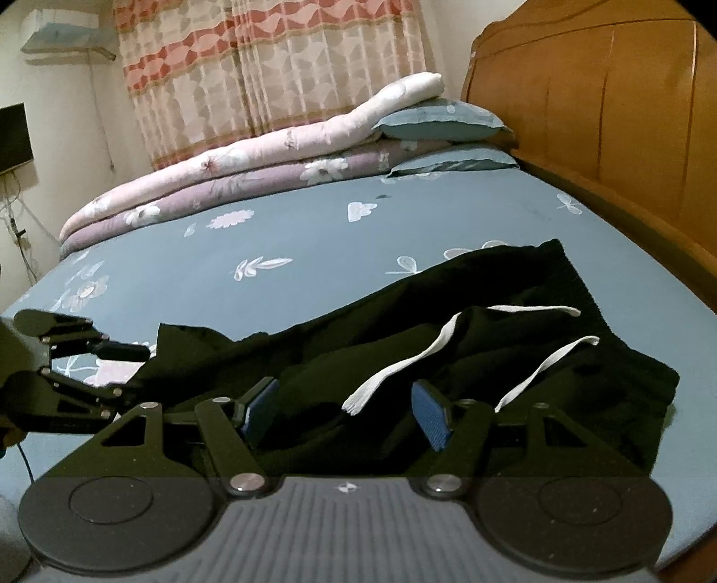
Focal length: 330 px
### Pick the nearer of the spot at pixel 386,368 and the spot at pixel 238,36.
The spot at pixel 386,368.

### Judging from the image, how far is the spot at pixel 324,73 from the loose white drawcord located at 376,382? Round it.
2.6 meters.

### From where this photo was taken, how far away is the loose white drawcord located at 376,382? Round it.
0.2 meters.

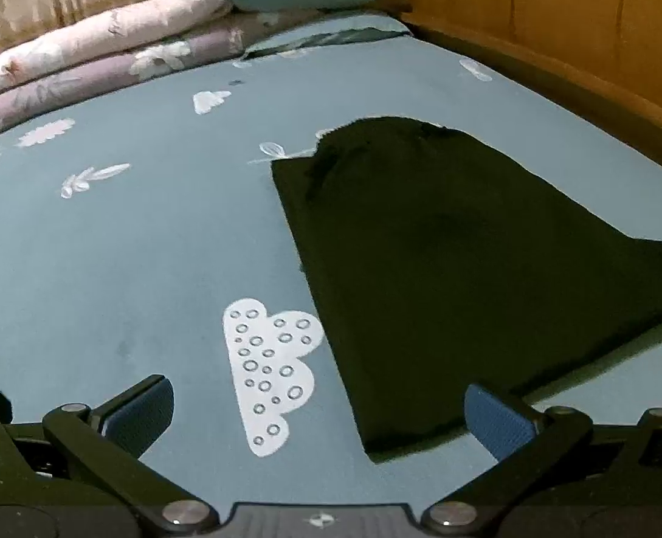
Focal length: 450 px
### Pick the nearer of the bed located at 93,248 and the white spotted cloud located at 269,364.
The white spotted cloud.

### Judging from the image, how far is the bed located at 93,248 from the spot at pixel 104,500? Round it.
0.4 meters.

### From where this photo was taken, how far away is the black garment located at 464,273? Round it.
0.3 meters.

